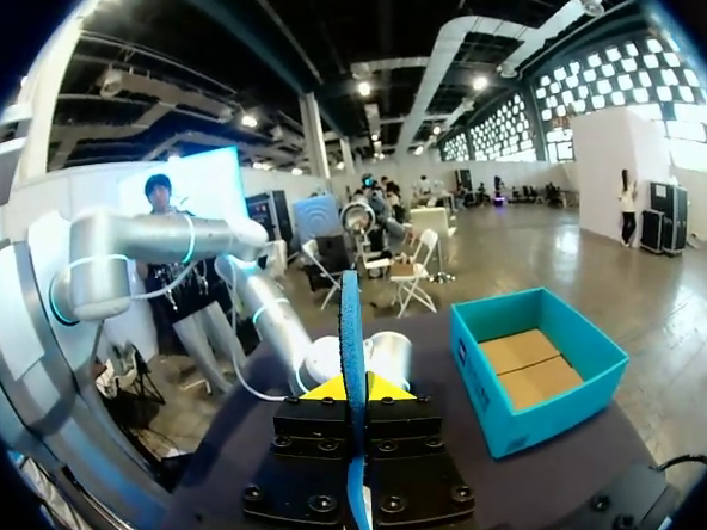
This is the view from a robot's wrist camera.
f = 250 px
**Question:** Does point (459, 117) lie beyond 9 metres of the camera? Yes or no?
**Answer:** No.

